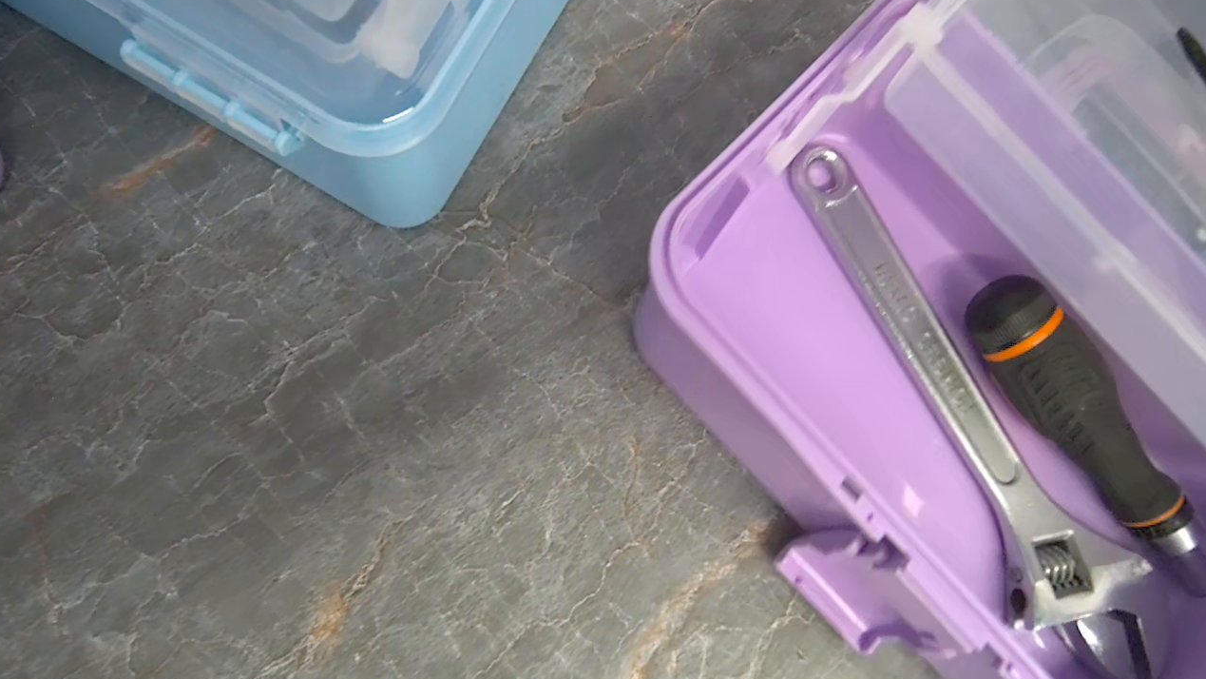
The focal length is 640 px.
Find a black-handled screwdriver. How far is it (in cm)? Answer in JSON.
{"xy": [1067, 404], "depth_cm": 25.3}
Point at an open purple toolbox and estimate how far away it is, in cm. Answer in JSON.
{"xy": [802, 314], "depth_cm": 27.2}
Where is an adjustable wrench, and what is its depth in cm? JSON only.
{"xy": [939, 382], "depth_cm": 26.9}
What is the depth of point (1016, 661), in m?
0.192
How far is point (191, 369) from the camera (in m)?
0.232
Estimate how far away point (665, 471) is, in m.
0.255
